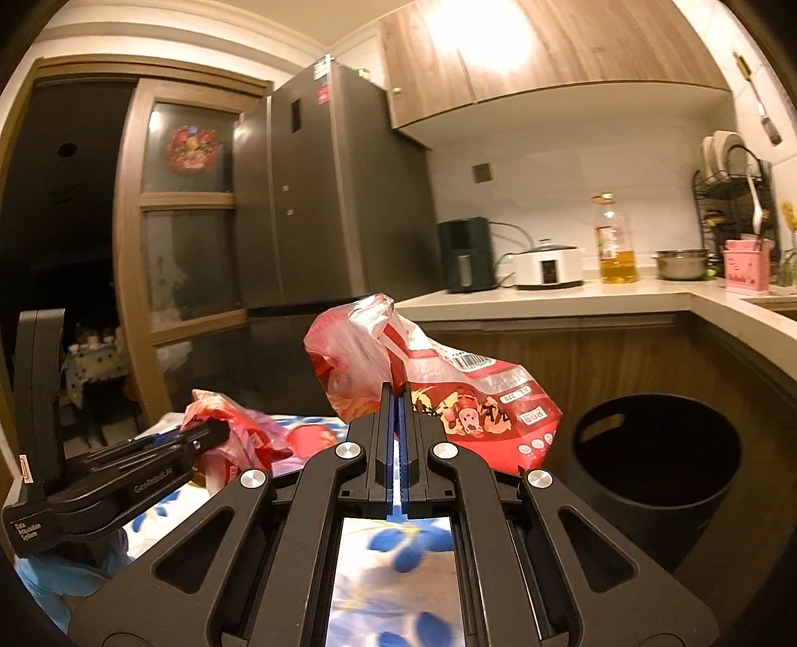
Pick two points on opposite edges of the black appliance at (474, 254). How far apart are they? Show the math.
Physical span ≈ 21.0 cm
Opposite edges: (442, 259), (493, 252)
Span in pixels = √((493 − 442)² + (259 − 252)²) = 51 px
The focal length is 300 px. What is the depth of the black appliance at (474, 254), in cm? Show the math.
Depth = focal length × physical span / span in pixels = 300 × 21.0 / 51 = 123.5 cm
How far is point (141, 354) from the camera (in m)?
0.912
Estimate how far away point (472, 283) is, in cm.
113.4
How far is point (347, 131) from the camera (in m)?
0.901
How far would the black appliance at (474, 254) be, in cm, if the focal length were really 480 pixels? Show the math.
Depth = focal length × physical span / span in pixels = 480 × 21.0 / 51 = 197.6 cm
